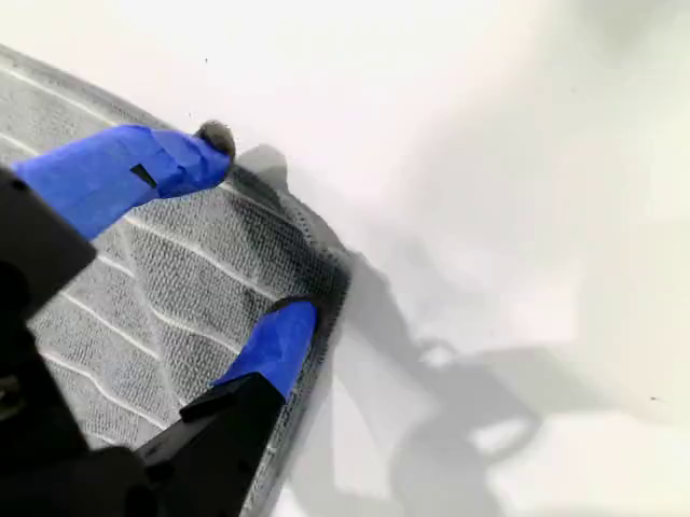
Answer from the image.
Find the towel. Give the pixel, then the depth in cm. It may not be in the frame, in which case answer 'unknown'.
x=163, y=292, 17.4 cm
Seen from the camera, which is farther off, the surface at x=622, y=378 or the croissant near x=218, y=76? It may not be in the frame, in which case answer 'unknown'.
unknown
